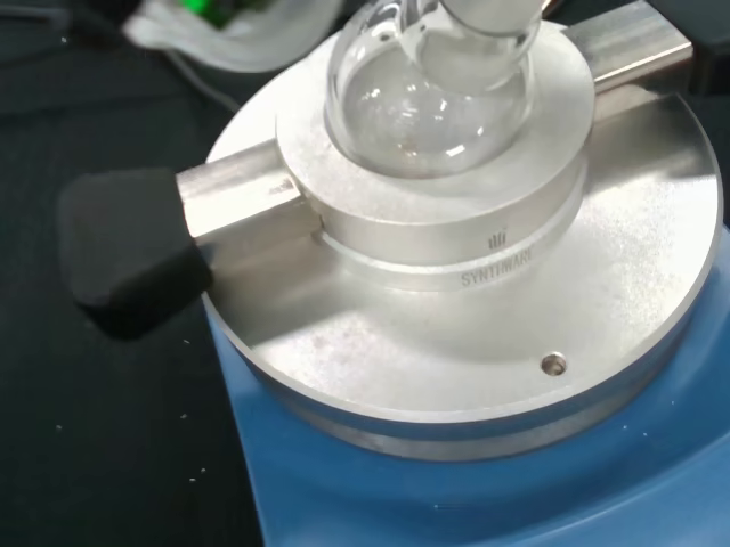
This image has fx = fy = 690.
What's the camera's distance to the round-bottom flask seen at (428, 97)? 6.3 in.
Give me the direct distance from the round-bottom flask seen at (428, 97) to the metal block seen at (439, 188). 0.9 in.
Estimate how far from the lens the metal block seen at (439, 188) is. 6.2 in.
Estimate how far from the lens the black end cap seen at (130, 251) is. 6.4 in.
